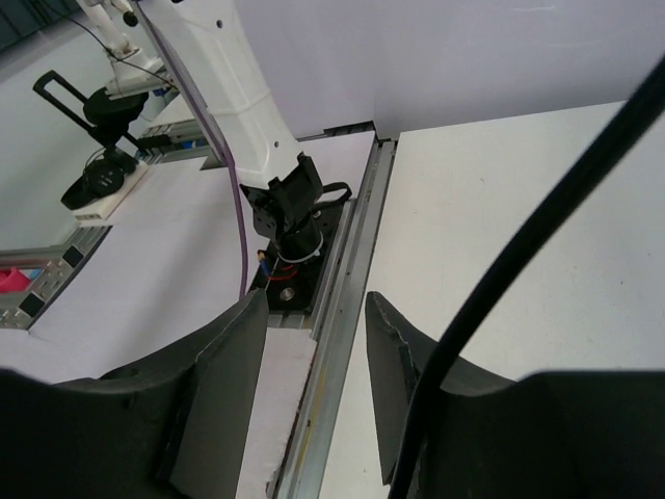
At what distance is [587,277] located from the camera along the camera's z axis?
1.349ft

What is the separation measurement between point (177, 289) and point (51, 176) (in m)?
2.001

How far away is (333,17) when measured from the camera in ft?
2.046

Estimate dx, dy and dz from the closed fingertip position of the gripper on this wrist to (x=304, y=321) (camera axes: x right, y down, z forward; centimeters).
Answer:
(-2.7, 6.2, 33.7)

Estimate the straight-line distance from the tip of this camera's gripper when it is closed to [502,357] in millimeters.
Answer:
296

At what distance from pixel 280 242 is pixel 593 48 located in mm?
524

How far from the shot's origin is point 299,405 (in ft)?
1.352

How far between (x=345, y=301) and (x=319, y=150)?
362 mm

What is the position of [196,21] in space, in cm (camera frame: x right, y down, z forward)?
(-11.0, -18.9, 32.5)

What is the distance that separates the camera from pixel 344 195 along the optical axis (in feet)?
2.003

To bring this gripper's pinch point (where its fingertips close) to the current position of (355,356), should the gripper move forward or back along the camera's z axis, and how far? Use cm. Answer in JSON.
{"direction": "forward", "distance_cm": 28.0}

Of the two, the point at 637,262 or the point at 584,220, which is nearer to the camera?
the point at 637,262

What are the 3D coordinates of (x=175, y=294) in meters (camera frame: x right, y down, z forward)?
(-0.232, 0.057, 0.595)

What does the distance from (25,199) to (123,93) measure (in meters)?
1.117

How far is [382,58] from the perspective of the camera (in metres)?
0.655

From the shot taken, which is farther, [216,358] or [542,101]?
[542,101]

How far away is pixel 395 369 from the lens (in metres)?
0.082

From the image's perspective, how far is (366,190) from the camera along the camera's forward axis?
634mm

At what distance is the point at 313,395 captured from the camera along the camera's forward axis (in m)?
0.416

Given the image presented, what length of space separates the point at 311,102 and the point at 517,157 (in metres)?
0.374

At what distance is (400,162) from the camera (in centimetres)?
64.8

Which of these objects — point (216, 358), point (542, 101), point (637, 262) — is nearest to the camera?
point (216, 358)

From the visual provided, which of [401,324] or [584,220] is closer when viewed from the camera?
[401,324]

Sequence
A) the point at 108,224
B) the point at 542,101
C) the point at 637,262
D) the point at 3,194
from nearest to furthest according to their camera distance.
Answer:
the point at 637,262 → the point at 542,101 → the point at 108,224 → the point at 3,194

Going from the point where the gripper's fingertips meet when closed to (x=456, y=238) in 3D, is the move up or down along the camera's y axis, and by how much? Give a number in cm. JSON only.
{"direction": "up", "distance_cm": 3.8}

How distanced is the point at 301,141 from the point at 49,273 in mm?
518

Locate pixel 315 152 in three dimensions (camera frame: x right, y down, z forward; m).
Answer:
(-0.032, -0.189, 0.746)
